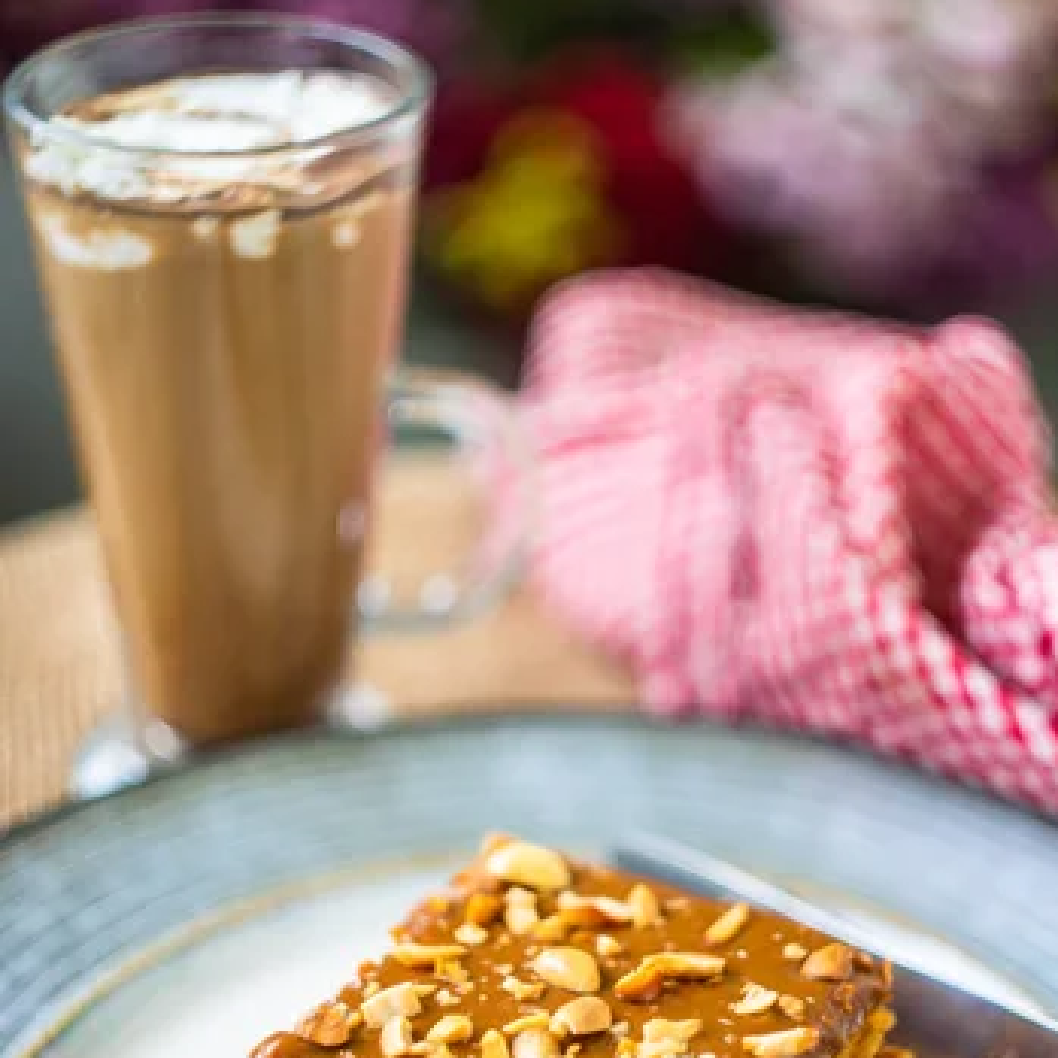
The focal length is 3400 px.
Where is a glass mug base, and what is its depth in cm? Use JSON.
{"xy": [171, 750], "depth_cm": 62.9}
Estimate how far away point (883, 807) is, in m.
0.580
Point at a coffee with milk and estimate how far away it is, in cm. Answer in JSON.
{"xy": [225, 368], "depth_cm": 58.1}
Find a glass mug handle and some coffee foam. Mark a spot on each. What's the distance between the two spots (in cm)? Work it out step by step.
Glass mug handle: pixel (504, 477), depth: about 69.3 cm
Coffee foam: pixel (204, 134), depth: about 57.2 cm
Gap in the image plane: about 6.9 cm
Depth gap = 69.3 - 57.2 = 12.1 cm
Total distance = sqrt(gap in the image plane^2 + depth gap^2) = sqrt(6.9^2 + 12.1^2) = 13.9 cm
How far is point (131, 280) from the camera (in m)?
0.570
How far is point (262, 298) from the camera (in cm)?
57.5
